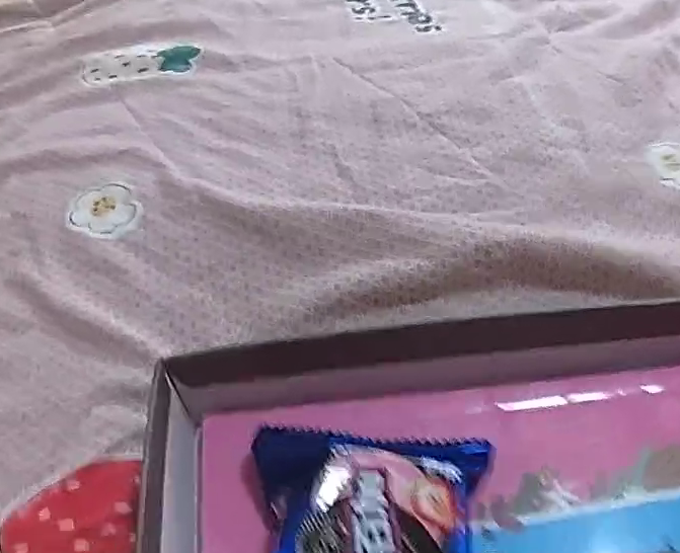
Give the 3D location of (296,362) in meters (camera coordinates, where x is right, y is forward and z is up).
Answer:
(-0.013, 0.193, -0.026)

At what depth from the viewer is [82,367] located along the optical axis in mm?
218

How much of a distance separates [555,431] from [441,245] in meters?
0.08

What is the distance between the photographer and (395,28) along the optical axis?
37.8cm

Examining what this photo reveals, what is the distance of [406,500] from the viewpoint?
0.513ft

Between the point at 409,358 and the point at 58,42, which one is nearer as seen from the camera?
the point at 409,358

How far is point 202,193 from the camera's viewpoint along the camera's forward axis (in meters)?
0.27

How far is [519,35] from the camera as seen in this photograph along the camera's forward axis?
0.37 meters

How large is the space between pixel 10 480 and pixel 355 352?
0.419ft

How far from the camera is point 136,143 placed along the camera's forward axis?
0.30 metres

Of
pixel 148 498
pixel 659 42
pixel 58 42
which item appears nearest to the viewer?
pixel 148 498

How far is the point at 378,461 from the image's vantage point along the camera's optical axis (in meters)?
0.16

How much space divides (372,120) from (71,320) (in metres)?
0.17

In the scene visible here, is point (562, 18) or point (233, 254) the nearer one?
point (233, 254)

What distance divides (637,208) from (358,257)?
131mm

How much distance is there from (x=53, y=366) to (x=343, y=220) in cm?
12.6

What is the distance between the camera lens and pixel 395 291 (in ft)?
0.75

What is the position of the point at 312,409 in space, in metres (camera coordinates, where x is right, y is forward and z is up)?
(-0.009, 0.202, -0.044)

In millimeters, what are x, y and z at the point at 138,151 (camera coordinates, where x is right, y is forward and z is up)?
(-97, 295, 65)

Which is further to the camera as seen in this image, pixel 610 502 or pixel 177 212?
pixel 177 212

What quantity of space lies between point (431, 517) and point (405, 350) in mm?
58

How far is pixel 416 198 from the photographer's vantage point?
0.867ft

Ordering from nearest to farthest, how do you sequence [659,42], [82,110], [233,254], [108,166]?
[233,254] → [108,166] → [82,110] → [659,42]
